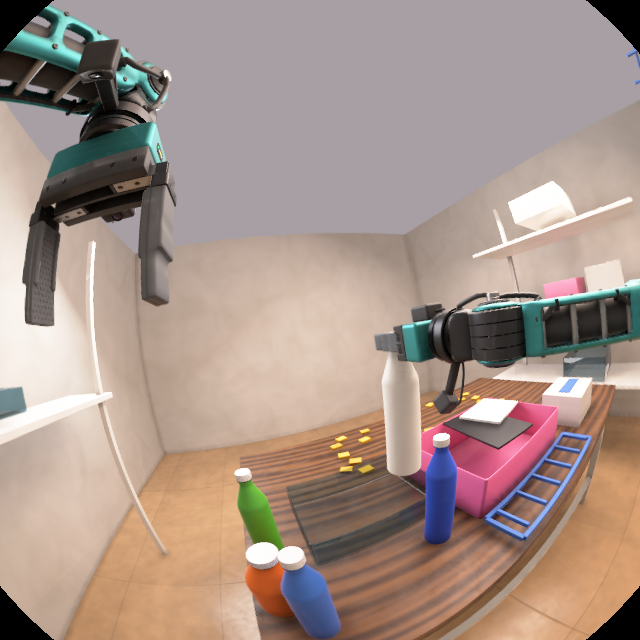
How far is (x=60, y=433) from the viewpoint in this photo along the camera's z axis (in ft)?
2.787

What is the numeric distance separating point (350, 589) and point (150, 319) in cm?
330.0

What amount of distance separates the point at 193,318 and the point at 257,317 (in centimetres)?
82.7

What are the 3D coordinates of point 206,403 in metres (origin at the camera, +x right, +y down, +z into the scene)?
(-1.423, 1.047, 2.808)

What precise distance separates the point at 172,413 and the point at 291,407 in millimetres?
1575

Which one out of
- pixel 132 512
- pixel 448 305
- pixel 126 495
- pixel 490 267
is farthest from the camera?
pixel 448 305

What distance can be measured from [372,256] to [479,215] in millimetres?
1730

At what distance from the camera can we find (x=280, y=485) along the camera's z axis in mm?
782

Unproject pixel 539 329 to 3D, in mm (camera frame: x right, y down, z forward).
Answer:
(210, 9, 175)

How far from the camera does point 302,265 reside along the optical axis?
132.50 inches

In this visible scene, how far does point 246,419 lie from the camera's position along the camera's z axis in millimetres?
2941

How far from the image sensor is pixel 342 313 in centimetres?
347.6

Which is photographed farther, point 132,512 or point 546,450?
point 132,512

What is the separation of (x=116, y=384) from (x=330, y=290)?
9.432 ft

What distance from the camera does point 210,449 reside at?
8.968ft

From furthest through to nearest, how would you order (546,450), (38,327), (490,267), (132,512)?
(490,267)
(132,512)
(38,327)
(546,450)

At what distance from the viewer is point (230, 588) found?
711 millimetres

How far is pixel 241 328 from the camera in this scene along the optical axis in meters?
3.042

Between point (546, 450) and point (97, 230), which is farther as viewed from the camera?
point (97, 230)

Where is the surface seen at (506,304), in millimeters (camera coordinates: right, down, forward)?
(181, -15, 197)

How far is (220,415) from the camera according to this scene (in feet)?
9.334

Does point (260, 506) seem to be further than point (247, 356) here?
No

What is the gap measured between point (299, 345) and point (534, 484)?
2.970 metres
